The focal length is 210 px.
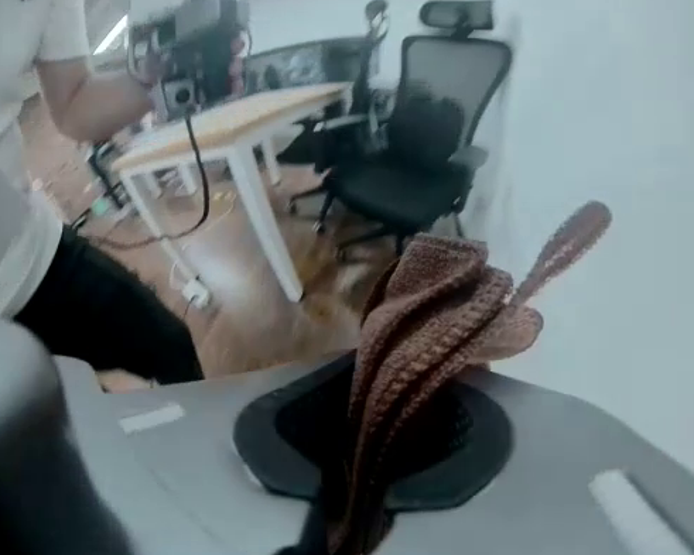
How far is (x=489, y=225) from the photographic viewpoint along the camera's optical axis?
650mm

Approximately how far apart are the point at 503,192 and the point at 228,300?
120.4cm

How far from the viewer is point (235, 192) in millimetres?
1599

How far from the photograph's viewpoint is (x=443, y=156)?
2.238 ft

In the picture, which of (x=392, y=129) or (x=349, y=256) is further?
(x=349, y=256)

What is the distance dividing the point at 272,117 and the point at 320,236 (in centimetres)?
69.7

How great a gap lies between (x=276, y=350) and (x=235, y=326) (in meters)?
0.23

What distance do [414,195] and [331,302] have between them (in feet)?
1.77

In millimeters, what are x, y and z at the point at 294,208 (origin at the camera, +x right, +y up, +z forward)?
(-342, 435, 1323)

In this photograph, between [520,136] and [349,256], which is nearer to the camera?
[520,136]

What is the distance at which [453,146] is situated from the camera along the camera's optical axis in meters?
0.64

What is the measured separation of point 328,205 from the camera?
1.17m

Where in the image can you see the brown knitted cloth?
(417, 319)

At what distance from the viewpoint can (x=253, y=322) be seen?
2.927ft

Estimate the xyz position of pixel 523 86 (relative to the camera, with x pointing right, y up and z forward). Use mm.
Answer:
(486, 543, 335)

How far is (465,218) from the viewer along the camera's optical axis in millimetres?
886

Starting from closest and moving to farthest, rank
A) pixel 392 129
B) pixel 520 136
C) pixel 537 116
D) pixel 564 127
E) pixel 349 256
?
pixel 564 127 < pixel 537 116 < pixel 520 136 < pixel 392 129 < pixel 349 256

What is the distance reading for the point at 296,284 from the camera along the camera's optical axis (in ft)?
2.78
